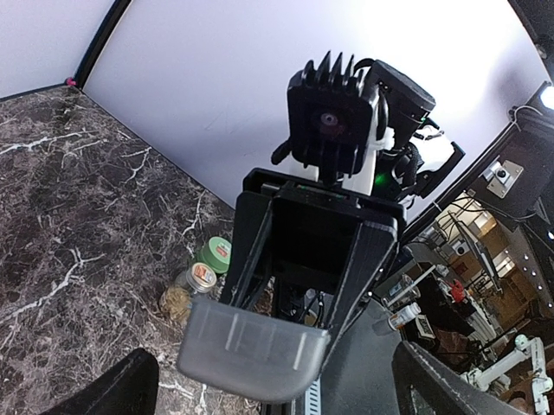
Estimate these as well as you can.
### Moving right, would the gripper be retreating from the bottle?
yes

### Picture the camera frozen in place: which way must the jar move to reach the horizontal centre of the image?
right

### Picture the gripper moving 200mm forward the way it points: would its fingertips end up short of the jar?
yes

